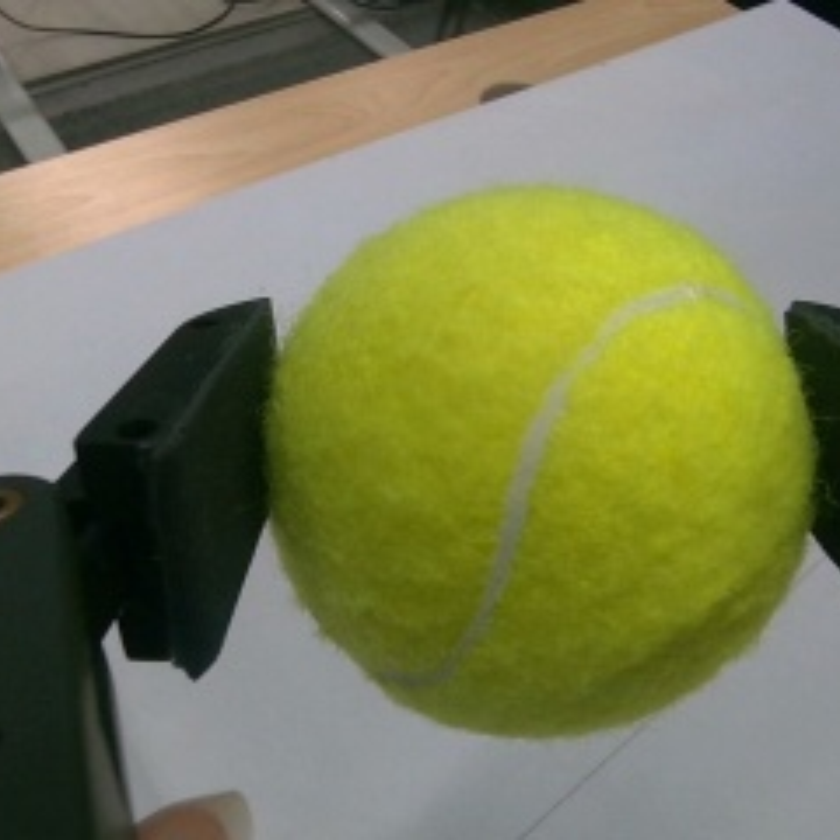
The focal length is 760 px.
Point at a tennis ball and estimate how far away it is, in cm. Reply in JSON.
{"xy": [544, 446], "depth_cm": 7.7}
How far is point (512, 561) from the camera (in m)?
0.079
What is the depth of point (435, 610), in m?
0.084
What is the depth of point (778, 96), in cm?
48.6
